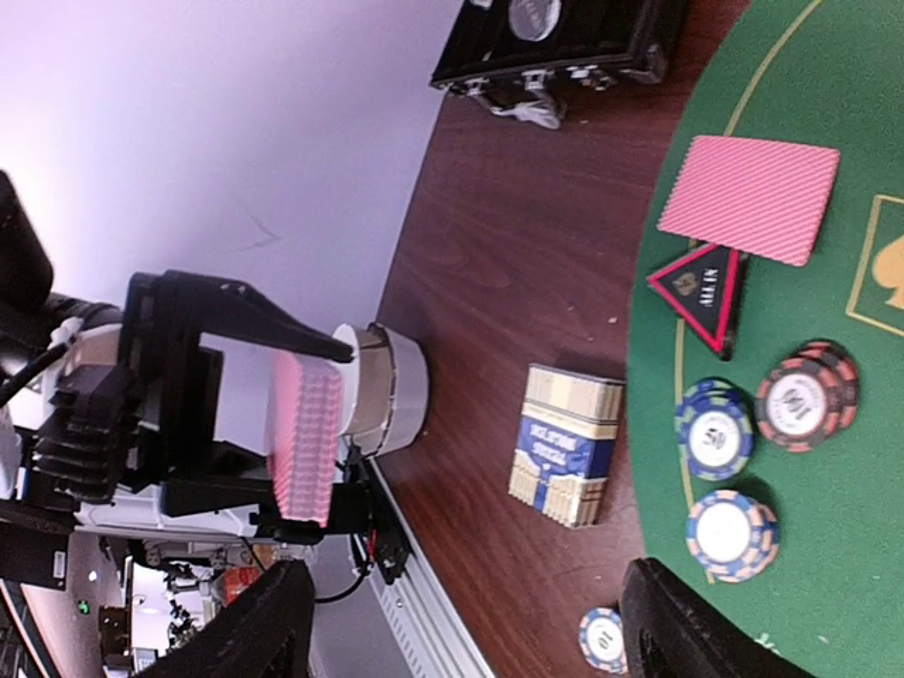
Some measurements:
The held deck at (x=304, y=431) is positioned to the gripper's left.
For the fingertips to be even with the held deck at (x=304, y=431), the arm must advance 7.7 centimeters.
